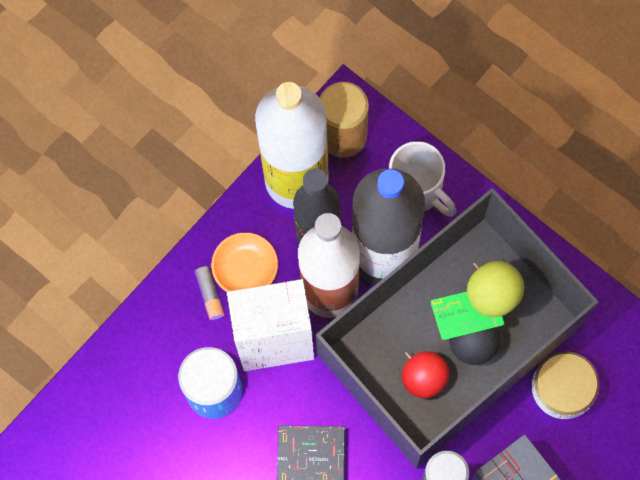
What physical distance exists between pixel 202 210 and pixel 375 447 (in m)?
0.884

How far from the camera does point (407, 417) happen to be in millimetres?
2022

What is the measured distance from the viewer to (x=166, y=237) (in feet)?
9.092

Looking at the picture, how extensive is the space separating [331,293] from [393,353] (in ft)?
0.526

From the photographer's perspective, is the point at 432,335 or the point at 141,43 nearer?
the point at 432,335

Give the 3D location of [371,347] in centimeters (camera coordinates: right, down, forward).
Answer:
(6.9, 14.4, 204.9)

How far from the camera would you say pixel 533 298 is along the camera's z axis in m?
2.065

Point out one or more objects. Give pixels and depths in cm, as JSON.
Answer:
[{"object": "can", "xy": [210, 382], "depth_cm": 193.0}, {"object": "bowl", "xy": [244, 262], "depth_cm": 208.4}]

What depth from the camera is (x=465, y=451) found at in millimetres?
2011

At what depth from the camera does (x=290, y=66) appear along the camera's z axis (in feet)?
9.390

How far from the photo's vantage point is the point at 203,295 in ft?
6.756

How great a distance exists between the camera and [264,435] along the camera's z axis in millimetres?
2021

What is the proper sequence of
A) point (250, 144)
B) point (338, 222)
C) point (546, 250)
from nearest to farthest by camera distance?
point (338, 222), point (546, 250), point (250, 144)

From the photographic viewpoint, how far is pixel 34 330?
2726mm

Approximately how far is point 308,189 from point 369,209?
0.283ft

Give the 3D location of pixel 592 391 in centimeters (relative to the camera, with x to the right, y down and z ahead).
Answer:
(35.4, 19.7, 199.5)

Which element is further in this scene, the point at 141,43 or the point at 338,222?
the point at 141,43

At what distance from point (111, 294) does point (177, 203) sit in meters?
0.205
